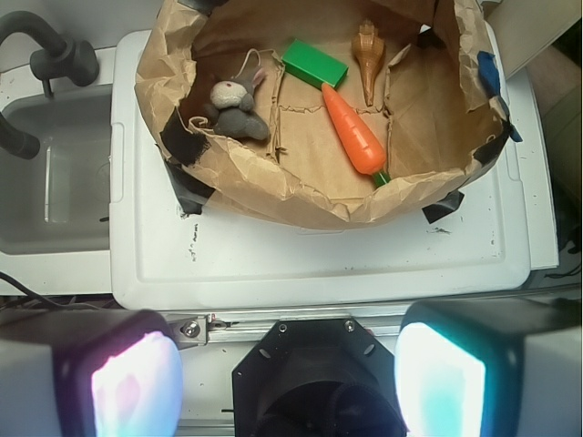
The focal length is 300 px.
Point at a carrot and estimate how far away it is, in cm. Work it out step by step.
Location: (353, 134)
Endpoints: (321, 87), (378, 172)
Span in the image = √((378 - 321)² + (172 - 87)²) = 102 px
Physical span ≈ 9.8 cm
Depth = focal length · physical span / span in the image = 300 · 9.8 / 102 = 28.8 cm
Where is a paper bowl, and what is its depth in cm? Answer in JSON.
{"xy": [272, 196], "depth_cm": 16.9}
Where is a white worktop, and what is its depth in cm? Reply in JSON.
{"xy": [319, 260], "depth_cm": 28.3}
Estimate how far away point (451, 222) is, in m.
0.28
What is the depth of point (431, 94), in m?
0.28
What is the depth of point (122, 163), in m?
0.30
